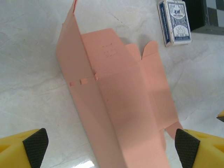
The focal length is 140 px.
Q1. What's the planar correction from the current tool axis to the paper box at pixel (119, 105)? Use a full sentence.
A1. Before approaching the paper box at pixel (119, 105), the arm must first move 0.6 cm to the right and 1.2 cm up.

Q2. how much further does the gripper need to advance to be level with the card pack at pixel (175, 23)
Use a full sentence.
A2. The fingertips would draw even with the card pack at pixel (175, 23) after a forward move of 23.2 cm.

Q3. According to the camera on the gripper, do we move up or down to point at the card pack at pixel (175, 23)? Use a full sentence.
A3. Per the wrist feed, pointing the jaws at the card pack at pixel (175, 23) needs a move up.

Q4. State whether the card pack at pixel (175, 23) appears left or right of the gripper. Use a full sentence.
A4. With the gripper as reference, the card pack at pixel (175, 23) sits to the right.

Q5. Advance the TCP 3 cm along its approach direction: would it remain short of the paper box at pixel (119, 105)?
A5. Nope

